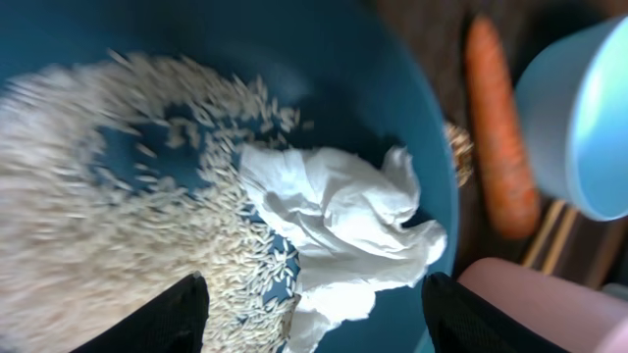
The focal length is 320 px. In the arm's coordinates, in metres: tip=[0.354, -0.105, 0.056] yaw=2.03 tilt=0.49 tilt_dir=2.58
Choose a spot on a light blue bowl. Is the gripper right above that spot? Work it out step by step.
Light blue bowl: at (572, 87)
Going straight down, the gripper lands at: (262, 225)
Error right in the picture: about 0.151 m
Error up in the picture: about 0.066 m
Picture right, in the arm's axes = (cos(yaw), sin(yaw)) = (cos(2.03), sin(2.03)) = (-0.443, 0.896)
Picture up, in the arm's axes = (-sin(yaw), cos(yaw)) = (-0.896, -0.443)
Move = error right * picture right + error up * picture up = 0.151 * (-0.443, 0.896) + 0.066 * (-0.896, -0.443) = (-0.126, 0.106) m
Goal = tip + move = (0.354, -0.105) + (-0.126, 0.106) = (0.228, 0.001) m
Length of the move = sqrt((-0.126)^2 + 0.106^2) = 0.165 m
Lined up (within 0.02 m)? 0.165 >= 0.02, so no
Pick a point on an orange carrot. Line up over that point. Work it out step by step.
Orange carrot: at (511, 195)
Going straight down, the gripper lands at: (262, 225)
Error right in the picture: about 0.145 m
Error up in the picture: about 0.005 m
Picture right, in the arm's axes = (cos(yaw), sin(yaw)) = (cos(2.03), sin(2.03)) = (-0.443, 0.896)
Picture up, in the arm's axes = (-sin(yaw), cos(yaw)) = (-0.896, -0.443)
Move = error right * picture right + error up * picture up = 0.145 * (-0.443, 0.896) + 0.005 * (-0.896, -0.443) = (-0.069, 0.128) m
Goal = tip + move = (0.354, -0.105) + (-0.069, 0.128) = (0.285, 0.023) m
Length of the move = sqrt((-0.069)^2 + 0.128^2) = 0.145 m
Lined up already (within 0.02 m)? 0.145 >= 0.02, so no
